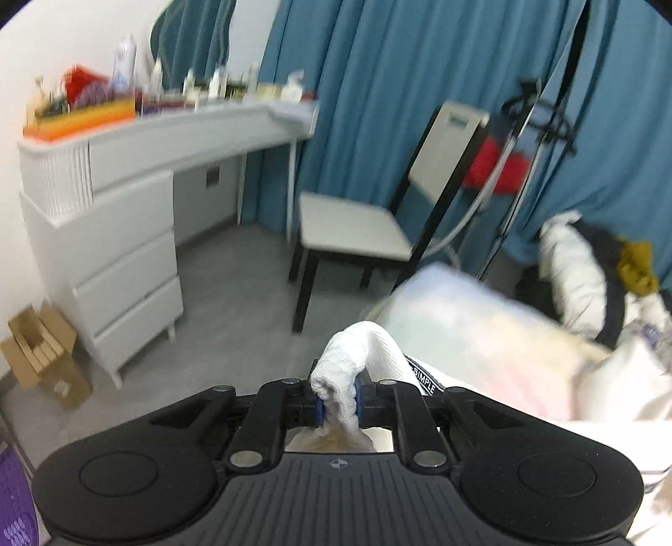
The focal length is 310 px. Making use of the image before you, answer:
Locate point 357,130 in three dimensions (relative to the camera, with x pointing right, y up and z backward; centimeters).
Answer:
(8.1, 75.4, -135.7)

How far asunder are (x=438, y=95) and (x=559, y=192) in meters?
0.700

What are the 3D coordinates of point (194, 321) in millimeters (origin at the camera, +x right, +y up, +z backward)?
(-574, -123, -1151)

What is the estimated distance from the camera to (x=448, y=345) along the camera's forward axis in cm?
40.1

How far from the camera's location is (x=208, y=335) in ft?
3.682

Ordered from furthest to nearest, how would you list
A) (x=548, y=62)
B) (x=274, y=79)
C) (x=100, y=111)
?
(x=274, y=79), (x=548, y=62), (x=100, y=111)

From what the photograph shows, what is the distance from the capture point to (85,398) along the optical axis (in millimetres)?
740

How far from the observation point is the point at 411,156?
3.947 ft

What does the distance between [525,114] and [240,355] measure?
137.7cm

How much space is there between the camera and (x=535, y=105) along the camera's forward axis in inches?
32.49

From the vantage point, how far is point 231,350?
1093 mm

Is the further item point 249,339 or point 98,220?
point 249,339

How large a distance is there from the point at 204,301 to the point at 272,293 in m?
0.305

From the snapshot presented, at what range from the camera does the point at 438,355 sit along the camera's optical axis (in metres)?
0.387

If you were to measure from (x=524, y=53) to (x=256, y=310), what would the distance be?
1635 mm

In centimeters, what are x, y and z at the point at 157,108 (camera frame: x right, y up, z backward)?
(-53.0, 53.0, -69.0)

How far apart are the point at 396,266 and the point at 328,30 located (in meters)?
1.168

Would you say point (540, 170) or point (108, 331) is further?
point (540, 170)

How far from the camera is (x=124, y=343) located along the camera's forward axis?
753mm

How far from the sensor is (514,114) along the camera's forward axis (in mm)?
952

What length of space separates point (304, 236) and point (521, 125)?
90.2 cm

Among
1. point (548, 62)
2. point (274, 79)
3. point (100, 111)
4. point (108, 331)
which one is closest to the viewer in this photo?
point (100, 111)

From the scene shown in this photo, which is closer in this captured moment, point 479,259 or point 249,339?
point 249,339
